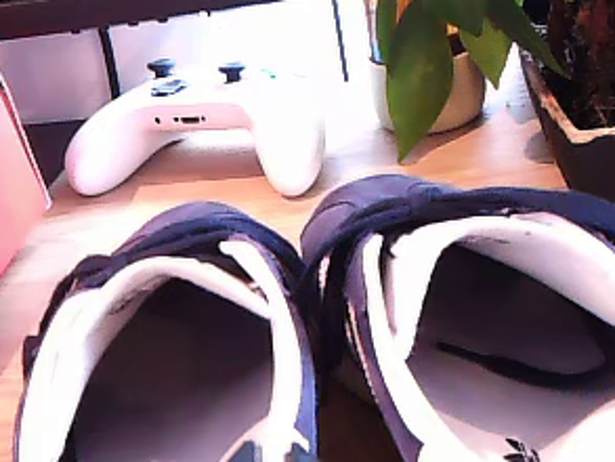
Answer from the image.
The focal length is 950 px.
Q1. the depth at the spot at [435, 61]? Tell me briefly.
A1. It's 501 millimetres away.

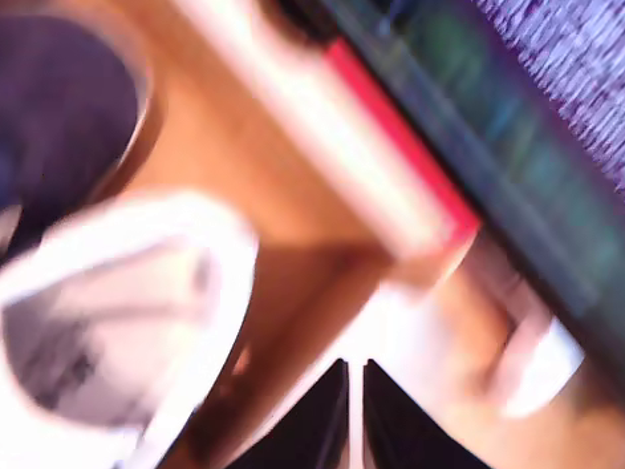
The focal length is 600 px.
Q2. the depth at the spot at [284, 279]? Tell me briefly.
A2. It's 311 millimetres away.

